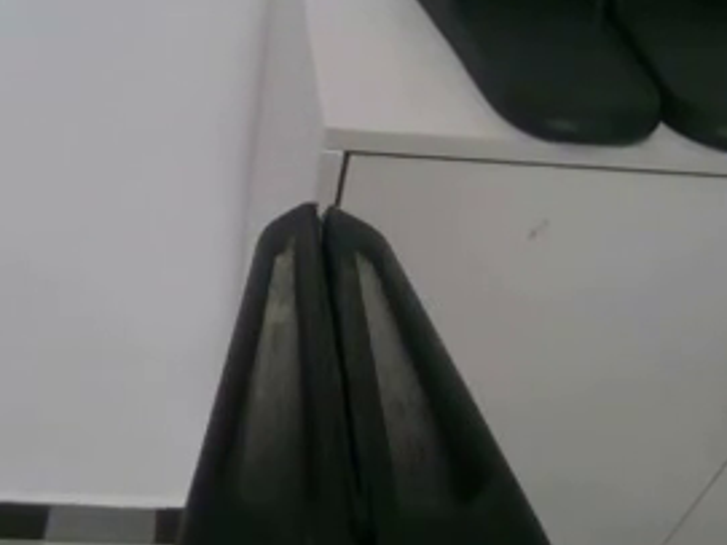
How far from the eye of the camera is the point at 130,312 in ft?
2.530

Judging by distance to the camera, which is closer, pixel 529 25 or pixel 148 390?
pixel 529 25

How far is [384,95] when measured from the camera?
0.351 m

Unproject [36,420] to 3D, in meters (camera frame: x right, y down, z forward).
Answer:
(-0.333, 0.149, 0.853)

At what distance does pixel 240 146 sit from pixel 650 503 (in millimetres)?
374

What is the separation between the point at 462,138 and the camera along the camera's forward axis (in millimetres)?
341

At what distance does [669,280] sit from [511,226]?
0.286ft

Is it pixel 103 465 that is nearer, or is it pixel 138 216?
pixel 138 216

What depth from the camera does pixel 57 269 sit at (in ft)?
2.387

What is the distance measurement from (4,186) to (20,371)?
0.216 metres

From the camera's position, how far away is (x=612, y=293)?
41.2 centimetres

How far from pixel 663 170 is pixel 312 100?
0.143 meters

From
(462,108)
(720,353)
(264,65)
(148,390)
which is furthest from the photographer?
(148,390)

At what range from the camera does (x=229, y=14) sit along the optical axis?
0.604 m

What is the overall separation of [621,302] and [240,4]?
338 mm

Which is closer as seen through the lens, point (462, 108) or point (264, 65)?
point (462, 108)

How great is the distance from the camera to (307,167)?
36.0 cm

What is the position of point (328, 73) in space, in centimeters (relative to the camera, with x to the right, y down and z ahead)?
(-1.6, -8.0, 35.7)

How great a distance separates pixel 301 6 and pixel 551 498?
0.310 metres

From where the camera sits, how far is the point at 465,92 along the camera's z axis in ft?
1.196

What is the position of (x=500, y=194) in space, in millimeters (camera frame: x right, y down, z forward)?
(53, -31, 361)

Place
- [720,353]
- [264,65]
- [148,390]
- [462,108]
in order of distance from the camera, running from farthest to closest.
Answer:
[148,390]
[264,65]
[720,353]
[462,108]

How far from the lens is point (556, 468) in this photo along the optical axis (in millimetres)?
505
